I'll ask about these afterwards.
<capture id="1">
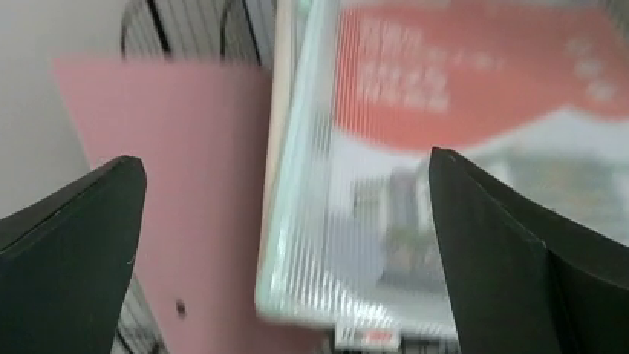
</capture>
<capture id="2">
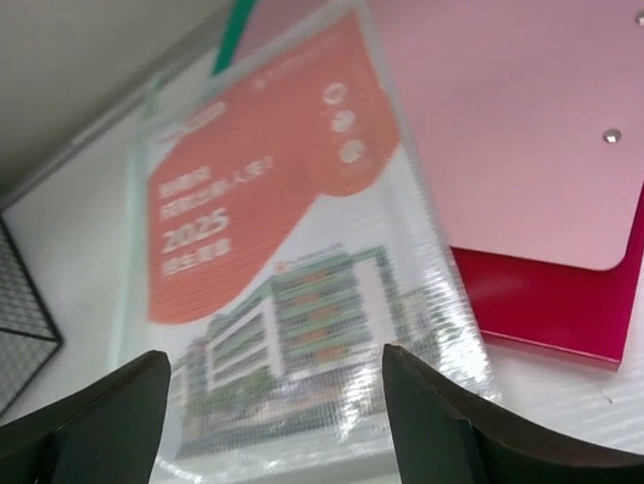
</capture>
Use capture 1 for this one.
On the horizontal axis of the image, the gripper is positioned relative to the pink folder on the right.
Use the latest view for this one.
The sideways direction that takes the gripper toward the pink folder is right.
